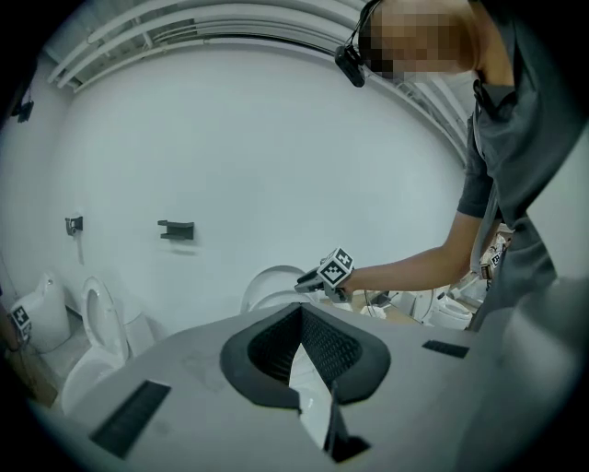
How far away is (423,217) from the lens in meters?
1.092

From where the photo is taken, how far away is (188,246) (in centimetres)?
64.6

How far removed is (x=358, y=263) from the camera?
0.912 meters

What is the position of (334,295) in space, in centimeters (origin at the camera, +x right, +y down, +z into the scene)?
(11.1, 17.6, 38.0)

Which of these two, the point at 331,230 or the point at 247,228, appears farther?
the point at 331,230

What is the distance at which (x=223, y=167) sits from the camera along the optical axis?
64.1 cm

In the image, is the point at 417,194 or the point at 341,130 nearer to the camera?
the point at 341,130

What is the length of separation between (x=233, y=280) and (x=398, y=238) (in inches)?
49.25

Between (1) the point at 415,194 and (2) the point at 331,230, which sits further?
(1) the point at 415,194

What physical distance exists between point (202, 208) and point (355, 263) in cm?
99.6

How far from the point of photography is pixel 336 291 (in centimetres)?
37.3

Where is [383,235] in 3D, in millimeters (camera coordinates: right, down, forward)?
(655, 2, 949)

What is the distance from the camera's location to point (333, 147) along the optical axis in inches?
30.61

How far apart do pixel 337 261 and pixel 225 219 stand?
60.4cm

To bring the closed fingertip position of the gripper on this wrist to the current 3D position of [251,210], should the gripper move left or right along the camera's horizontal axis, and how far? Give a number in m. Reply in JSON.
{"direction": "left", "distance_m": 0.244}

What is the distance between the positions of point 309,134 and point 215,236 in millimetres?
803

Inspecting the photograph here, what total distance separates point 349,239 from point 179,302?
1.155 metres

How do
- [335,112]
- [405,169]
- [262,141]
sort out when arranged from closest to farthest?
[262,141], [335,112], [405,169]

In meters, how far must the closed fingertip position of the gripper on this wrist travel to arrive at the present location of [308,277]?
0.351

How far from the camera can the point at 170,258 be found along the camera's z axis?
0.623 meters

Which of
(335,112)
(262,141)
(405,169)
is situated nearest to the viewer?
(262,141)

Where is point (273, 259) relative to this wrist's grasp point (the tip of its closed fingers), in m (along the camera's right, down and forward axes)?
(-0.135, 0.083, 0.657)

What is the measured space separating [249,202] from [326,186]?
1.470ft

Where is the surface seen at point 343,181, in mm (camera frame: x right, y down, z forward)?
(298, -341, 818)

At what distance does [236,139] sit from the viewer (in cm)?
63.6

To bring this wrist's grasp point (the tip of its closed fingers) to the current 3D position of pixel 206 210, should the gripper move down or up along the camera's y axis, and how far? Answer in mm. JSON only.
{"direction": "up", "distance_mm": 182}

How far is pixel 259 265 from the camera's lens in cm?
75.0
